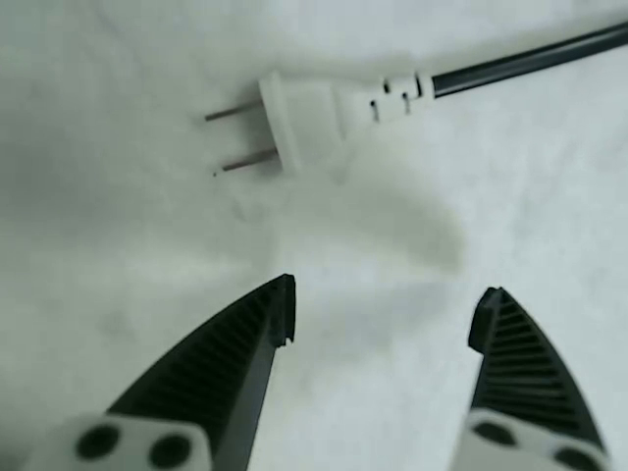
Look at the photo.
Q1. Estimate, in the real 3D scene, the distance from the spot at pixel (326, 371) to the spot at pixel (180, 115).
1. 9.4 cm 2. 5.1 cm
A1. 1

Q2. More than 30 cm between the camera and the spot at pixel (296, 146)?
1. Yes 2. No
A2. 2

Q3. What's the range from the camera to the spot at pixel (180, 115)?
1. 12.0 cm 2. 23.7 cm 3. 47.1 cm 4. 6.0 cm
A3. 1

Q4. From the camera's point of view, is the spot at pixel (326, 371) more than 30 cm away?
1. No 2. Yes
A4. 1

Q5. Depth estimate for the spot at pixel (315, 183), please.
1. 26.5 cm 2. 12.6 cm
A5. 2

